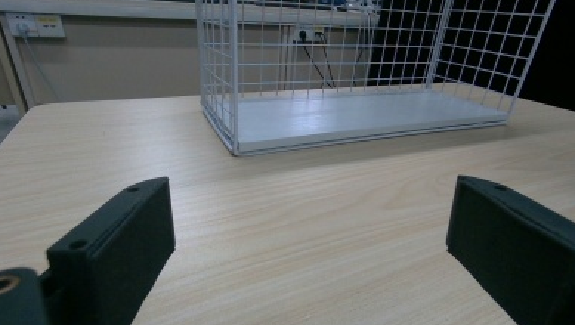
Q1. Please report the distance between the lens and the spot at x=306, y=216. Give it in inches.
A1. 9.0in.

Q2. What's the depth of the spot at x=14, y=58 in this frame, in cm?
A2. 134.4cm.

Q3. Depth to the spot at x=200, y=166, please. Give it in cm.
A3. 28.8cm.

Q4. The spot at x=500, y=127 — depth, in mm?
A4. 444mm.

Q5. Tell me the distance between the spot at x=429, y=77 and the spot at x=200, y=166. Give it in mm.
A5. 485mm.

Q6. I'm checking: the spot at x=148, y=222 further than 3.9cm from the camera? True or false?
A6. True.

